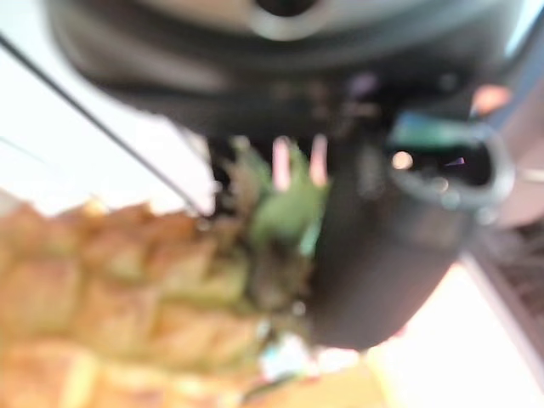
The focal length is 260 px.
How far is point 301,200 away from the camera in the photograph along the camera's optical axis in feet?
0.262

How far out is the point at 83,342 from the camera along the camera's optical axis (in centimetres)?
5.8

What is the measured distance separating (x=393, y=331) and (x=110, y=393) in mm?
70

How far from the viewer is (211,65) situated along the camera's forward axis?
52 mm

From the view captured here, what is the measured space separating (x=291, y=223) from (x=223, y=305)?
0.030 meters

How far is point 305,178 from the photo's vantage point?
0.263 feet

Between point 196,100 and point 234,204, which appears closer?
point 196,100

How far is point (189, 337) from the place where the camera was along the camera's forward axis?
6.6 centimetres

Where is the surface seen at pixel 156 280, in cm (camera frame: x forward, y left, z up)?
(6.5, 3.2, -1.7)

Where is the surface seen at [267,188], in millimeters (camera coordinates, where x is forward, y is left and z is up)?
(82, 5, 8)

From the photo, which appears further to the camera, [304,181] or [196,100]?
[304,181]

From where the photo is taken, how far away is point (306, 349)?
72 millimetres

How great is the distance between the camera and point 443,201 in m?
0.043

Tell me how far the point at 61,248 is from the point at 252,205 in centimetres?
4.8

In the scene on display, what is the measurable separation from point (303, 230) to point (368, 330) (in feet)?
0.104

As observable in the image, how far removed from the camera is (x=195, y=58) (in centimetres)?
5.1
